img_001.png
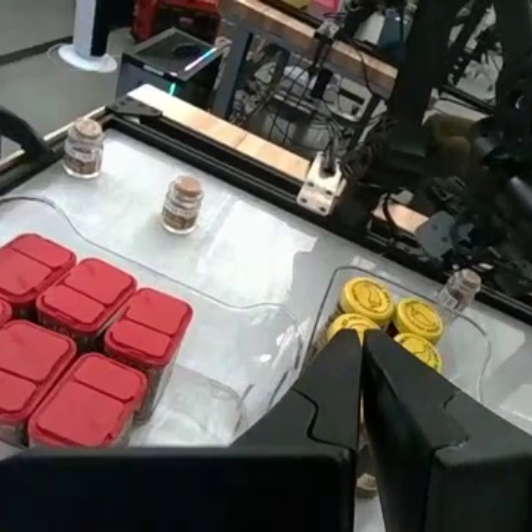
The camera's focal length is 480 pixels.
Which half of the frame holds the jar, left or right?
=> Left.
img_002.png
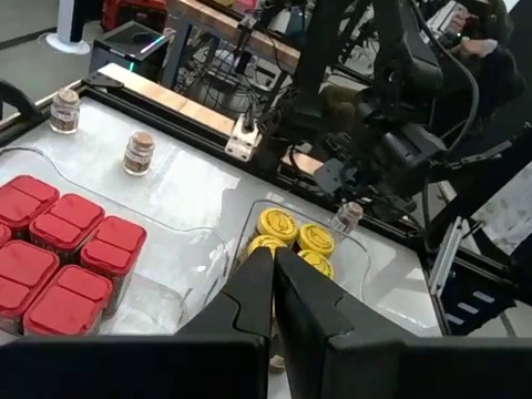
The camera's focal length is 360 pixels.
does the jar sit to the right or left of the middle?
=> Left.
